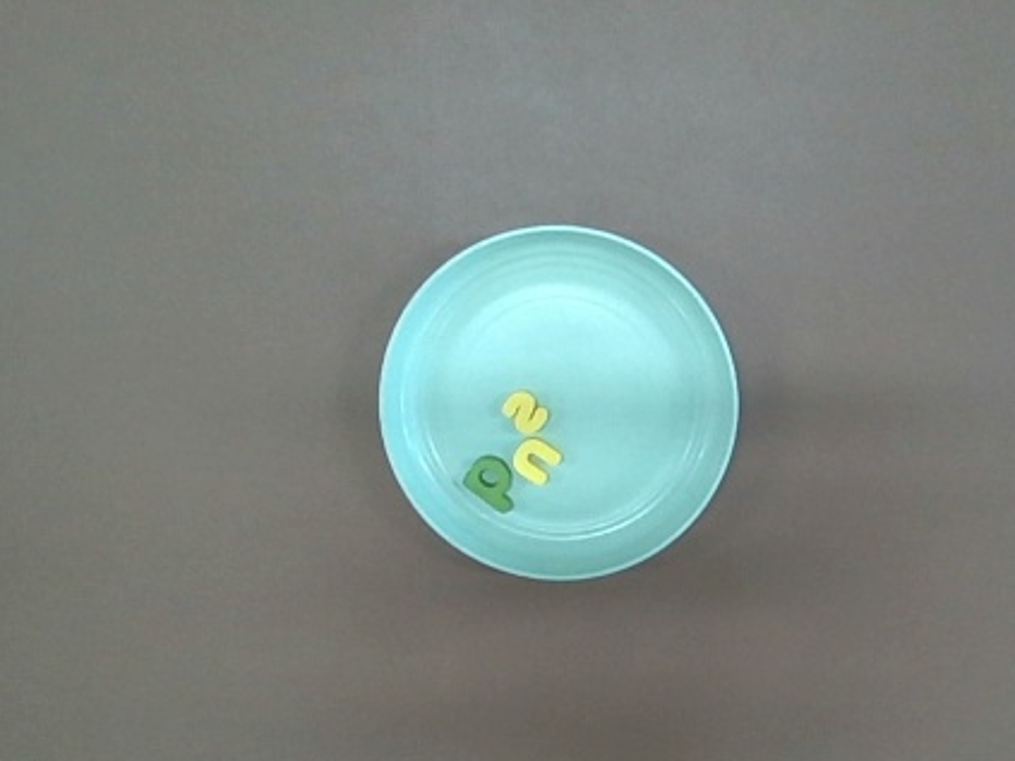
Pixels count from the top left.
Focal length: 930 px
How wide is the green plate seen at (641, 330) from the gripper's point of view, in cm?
about 20 centimetres
